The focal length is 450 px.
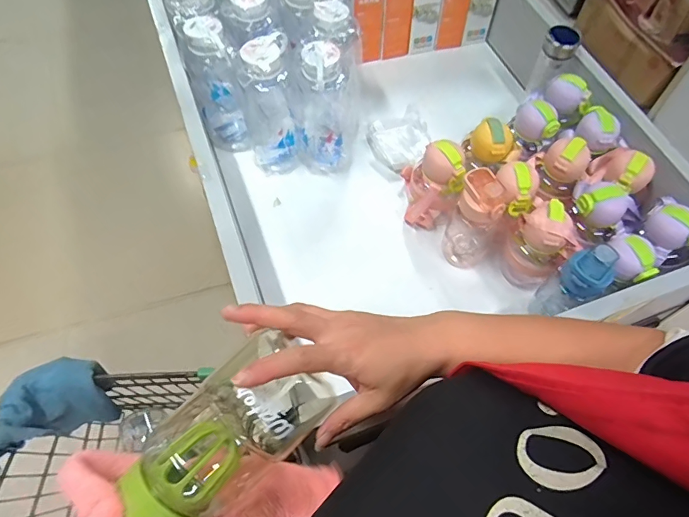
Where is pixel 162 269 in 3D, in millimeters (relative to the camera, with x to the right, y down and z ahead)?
(-619, 47, 1586)

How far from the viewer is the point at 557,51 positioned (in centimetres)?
92.3

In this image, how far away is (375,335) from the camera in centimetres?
32.8

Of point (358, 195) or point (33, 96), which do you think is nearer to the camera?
point (358, 195)

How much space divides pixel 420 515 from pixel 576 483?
1.139ft

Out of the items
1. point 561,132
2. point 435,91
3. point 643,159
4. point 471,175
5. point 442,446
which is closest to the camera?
point 442,446

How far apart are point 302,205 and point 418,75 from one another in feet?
1.552

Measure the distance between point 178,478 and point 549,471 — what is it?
0.835 ft

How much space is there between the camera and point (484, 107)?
44.24 inches

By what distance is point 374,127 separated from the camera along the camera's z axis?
1017 millimetres

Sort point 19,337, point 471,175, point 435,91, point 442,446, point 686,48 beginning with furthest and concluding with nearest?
point 686,48 > point 19,337 > point 435,91 > point 471,175 > point 442,446

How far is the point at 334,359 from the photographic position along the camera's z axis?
0.309 metres

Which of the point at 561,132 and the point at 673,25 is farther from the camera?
the point at 673,25

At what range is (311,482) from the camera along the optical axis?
1.315 ft

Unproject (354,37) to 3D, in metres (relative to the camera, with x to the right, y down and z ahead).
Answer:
(0.025, -0.416, 0.906)

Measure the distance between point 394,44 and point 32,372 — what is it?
40.72 inches

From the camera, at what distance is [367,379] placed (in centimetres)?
31.8

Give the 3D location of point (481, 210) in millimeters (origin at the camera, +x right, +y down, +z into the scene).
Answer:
(222, -73, 710)

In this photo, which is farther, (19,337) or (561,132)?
(19,337)

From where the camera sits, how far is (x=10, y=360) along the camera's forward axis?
1.526 meters

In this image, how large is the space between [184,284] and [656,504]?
1.580 metres

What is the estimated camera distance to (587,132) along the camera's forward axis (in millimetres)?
847

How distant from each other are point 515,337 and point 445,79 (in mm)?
958
